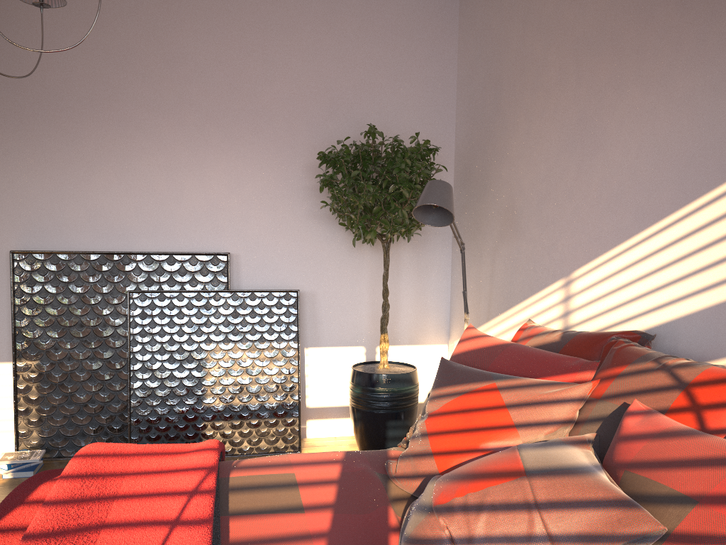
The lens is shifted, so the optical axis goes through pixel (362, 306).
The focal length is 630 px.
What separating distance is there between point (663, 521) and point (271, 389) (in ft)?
9.52

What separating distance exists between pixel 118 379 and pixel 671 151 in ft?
10.4

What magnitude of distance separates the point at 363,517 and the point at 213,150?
2.76 m

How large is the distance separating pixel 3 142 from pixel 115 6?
3.40ft

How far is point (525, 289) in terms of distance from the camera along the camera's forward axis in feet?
10.7

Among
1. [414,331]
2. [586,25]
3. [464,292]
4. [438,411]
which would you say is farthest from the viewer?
[414,331]

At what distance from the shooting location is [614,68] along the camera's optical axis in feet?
8.26

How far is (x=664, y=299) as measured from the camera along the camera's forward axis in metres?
2.24

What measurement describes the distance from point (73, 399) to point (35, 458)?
40cm

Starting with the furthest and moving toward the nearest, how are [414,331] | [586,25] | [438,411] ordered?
[414,331] → [586,25] → [438,411]

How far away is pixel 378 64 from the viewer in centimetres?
407

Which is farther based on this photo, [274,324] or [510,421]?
[274,324]

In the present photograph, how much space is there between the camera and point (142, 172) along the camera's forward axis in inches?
151

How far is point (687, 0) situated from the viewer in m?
2.12

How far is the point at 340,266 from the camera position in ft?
13.7

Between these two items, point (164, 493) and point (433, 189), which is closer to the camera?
point (164, 493)

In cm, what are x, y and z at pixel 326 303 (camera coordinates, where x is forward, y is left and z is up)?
(417, 24, 2)

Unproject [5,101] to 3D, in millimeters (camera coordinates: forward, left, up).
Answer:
(3627, 2066, 1189)

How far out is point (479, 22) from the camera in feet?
12.5

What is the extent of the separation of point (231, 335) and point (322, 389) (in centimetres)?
75

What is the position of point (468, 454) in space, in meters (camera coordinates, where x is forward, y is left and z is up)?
(1.95, -0.33, -0.46)

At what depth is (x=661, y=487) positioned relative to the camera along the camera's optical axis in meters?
1.33

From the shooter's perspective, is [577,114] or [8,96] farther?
[8,96]
